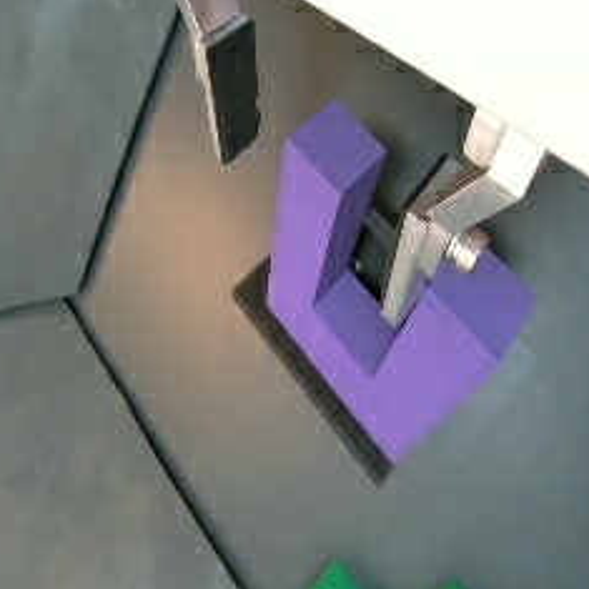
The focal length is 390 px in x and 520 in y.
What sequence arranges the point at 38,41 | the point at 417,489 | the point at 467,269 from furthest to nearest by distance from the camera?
the point at 38,41
the point at 417,489
the point at 467,269

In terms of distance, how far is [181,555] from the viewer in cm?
29.9

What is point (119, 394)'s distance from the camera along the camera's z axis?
0.341 meters

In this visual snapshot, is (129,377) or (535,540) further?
(129,377)

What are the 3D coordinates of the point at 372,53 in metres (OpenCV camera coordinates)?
(0.046, -0.107, 0.230)

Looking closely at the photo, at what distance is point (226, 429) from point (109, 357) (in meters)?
0.135

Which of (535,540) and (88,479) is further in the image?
(88,479)

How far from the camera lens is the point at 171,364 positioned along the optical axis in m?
0.320

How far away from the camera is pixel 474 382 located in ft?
0.451

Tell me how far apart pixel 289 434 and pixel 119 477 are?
151mm

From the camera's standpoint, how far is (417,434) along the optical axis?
179 mm

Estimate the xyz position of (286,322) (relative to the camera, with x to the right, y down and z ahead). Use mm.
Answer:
(-4, 12, 229)

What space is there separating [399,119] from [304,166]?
9.8cm

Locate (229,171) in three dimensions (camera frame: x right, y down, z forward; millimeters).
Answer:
(-47, -66, 281)

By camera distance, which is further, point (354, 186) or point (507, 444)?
point (507, 444)

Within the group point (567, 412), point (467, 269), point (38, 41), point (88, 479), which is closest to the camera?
point (467, 269)

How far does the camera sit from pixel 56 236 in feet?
1.090

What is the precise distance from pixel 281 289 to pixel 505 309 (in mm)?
113

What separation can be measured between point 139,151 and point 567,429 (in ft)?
1.066

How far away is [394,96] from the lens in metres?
0.226

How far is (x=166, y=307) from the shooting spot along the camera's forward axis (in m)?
0.317

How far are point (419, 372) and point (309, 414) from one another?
12.1 centimetres

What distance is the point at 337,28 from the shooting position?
0.784 feet
